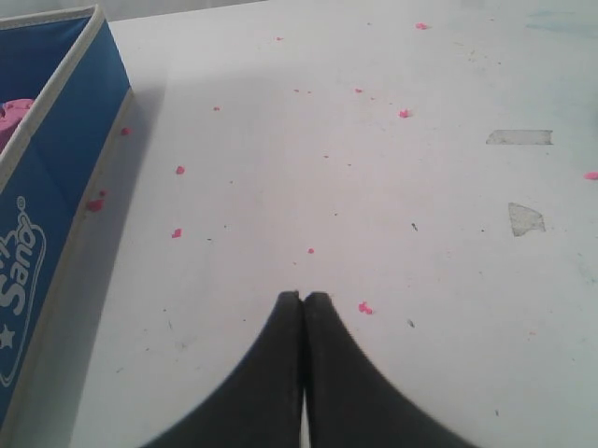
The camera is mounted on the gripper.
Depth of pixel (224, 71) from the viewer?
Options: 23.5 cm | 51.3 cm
51.3 cm
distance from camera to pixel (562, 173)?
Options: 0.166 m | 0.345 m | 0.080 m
0.345 m
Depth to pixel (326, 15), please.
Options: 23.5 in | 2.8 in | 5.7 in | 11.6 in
23.5 in
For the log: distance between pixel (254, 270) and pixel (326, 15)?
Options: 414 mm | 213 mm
414 mm
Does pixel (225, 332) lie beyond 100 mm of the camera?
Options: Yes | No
Yes
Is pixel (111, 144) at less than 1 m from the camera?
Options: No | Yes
Yes
